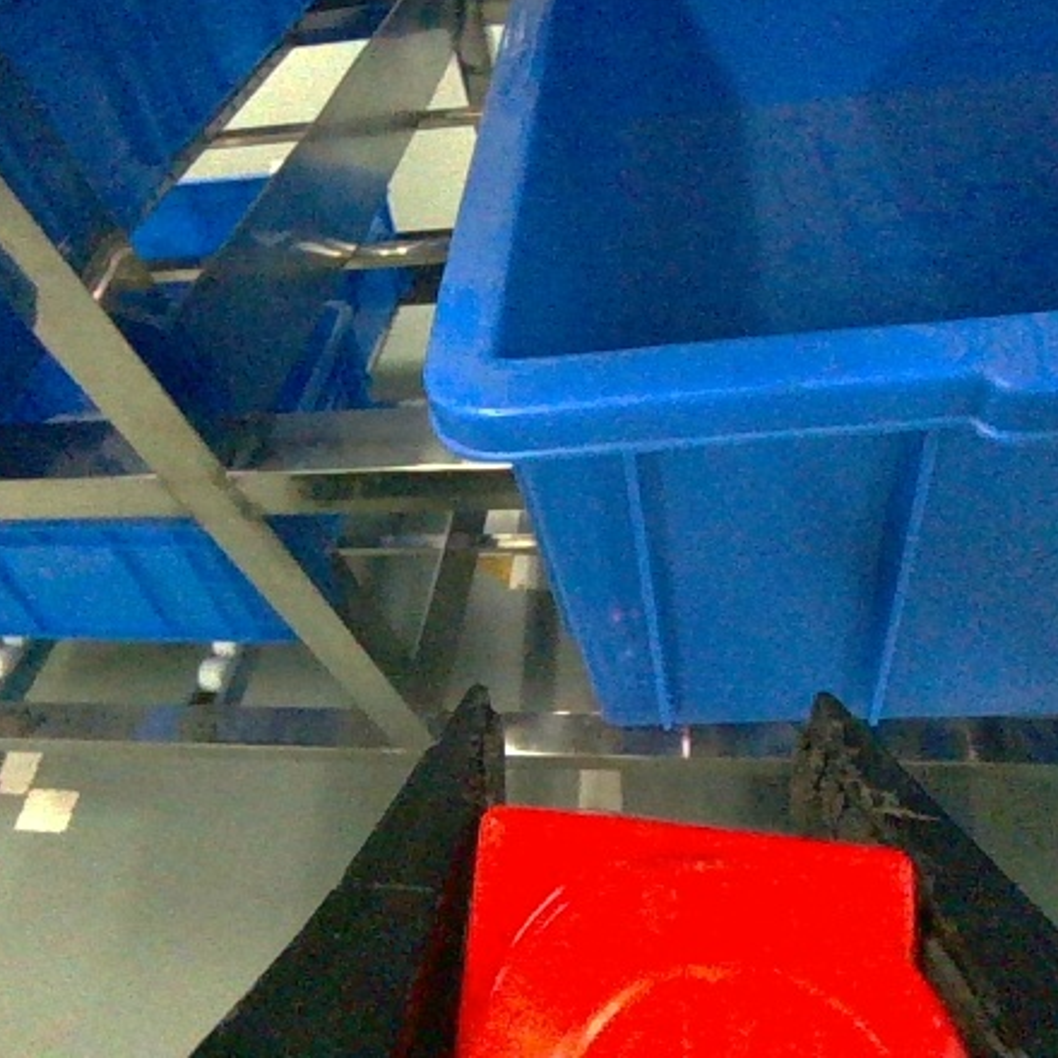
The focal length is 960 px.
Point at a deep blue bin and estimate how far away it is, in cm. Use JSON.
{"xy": [905, 119], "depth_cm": 58.9}
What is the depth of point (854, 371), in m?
0.192
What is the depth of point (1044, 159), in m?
0.541
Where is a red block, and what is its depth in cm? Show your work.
Position in the image: (626, 936)
Edge pixels: (470, 931), (914, 931)
Size in pixels = 914 - 470 = 444 px
Physical size ≈ 3.0 cm
Depth = focal length · physical size / size in pixels = 960 · 3.0 / 444 = 6.5 cm
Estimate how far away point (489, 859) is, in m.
0.067
